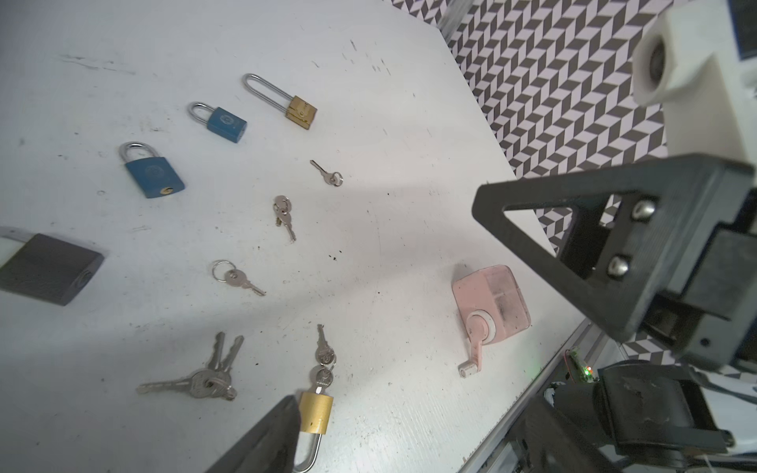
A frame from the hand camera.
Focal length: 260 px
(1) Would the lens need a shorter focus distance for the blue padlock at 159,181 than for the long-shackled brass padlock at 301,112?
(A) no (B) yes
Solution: (B)
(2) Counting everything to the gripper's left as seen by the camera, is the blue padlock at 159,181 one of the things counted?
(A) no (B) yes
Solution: (B)
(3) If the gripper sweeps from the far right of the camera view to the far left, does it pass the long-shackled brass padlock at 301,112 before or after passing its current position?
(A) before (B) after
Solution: (B)
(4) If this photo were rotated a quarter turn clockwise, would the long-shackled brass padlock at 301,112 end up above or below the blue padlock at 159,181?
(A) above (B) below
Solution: (B)
